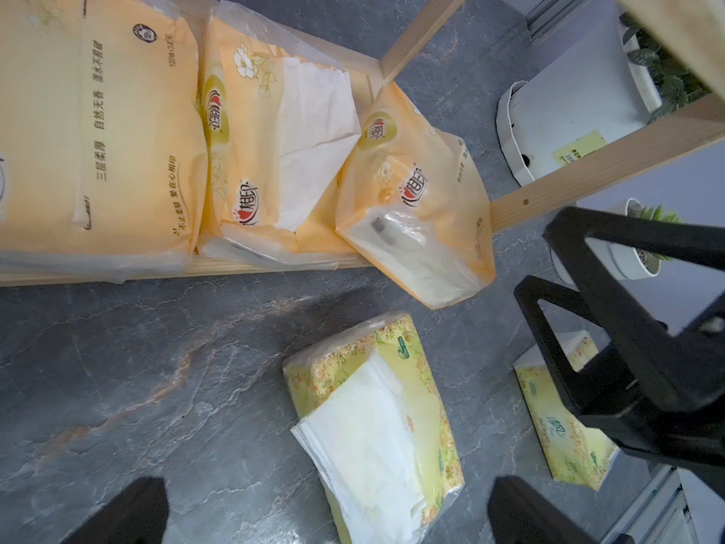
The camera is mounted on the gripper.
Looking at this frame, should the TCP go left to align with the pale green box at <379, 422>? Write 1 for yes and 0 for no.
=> 0
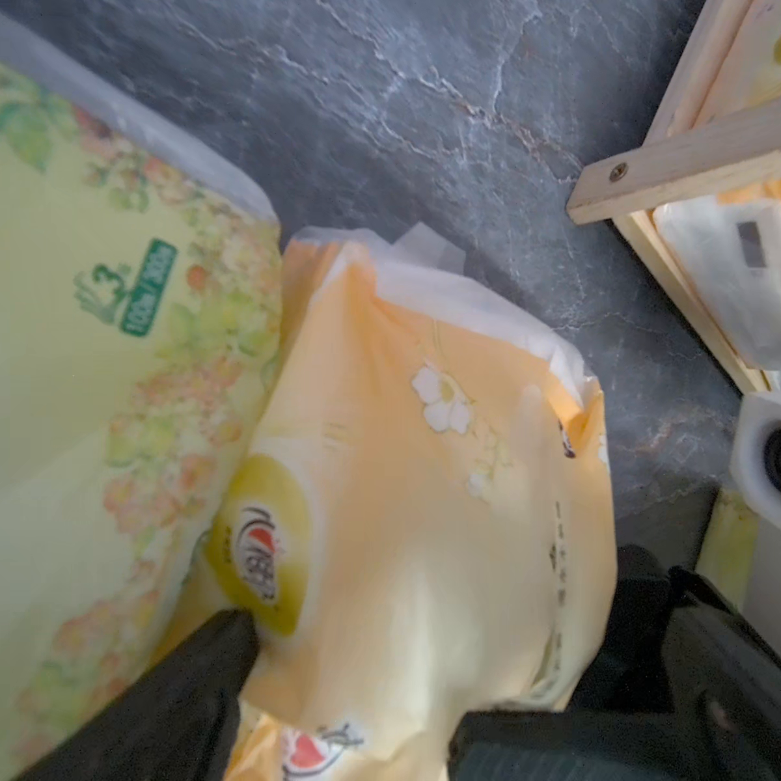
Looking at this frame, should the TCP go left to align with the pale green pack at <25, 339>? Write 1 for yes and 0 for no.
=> 1
